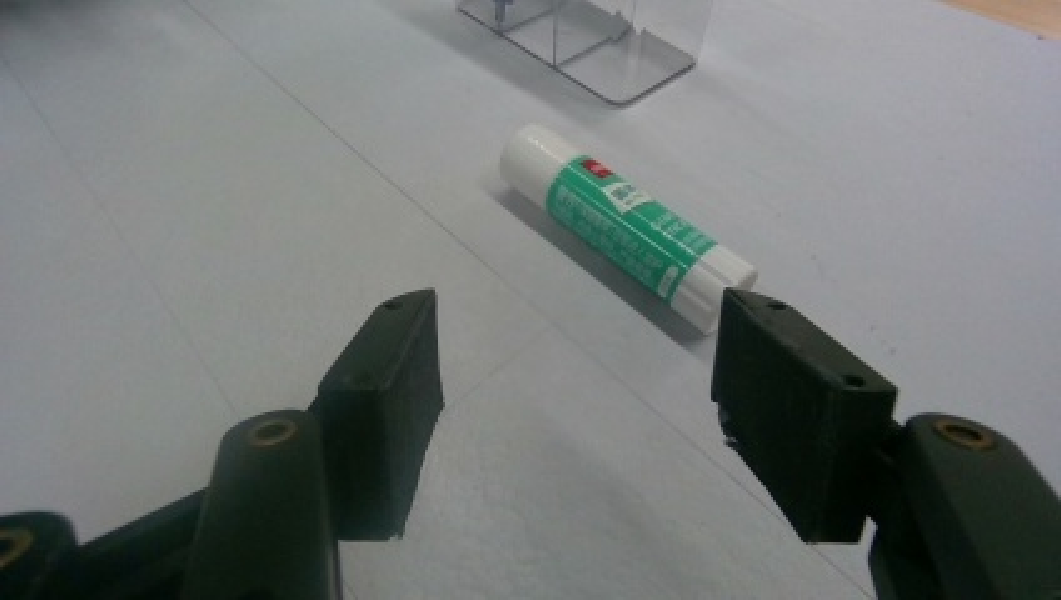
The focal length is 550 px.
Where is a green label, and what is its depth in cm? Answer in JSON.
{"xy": [616, 218], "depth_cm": 17.6}
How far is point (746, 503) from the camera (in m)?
0.147
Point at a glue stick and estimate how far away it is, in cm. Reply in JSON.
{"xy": [664, 253], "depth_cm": 16.8}
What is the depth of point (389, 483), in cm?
7.2
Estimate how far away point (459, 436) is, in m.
0.159
